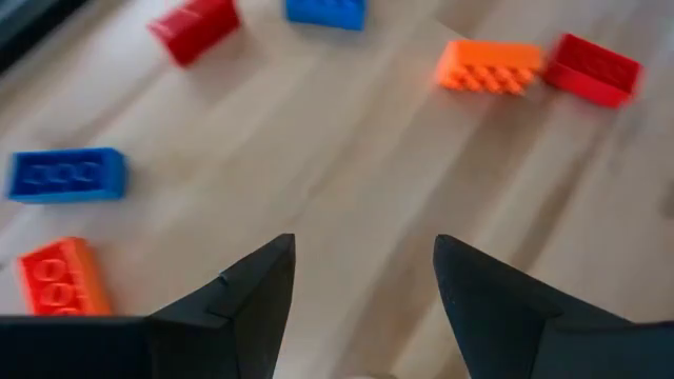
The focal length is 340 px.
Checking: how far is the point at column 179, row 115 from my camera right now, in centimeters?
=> 25.1
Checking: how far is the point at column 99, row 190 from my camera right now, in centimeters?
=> 22.3
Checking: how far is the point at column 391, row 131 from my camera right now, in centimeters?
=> 25.1
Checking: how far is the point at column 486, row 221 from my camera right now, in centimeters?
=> 23.5
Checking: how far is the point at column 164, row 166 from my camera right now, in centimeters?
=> 24.1
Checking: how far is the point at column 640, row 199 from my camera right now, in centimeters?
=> 24.0
